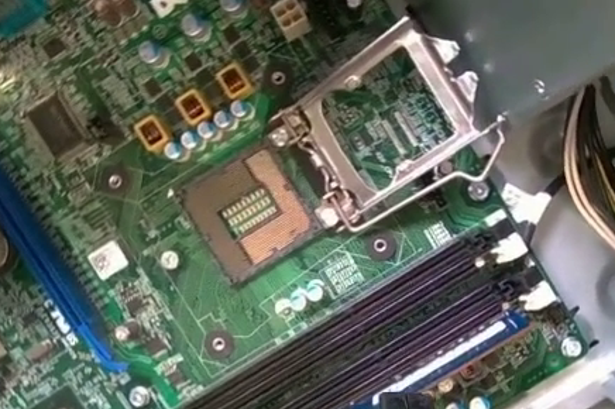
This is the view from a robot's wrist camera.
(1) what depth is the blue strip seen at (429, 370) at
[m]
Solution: 0.194 m
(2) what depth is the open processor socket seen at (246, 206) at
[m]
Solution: 0.215 m
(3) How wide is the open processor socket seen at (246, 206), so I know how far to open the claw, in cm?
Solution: 3.9 cm
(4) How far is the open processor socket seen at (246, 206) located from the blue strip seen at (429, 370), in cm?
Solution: 9.3 cm
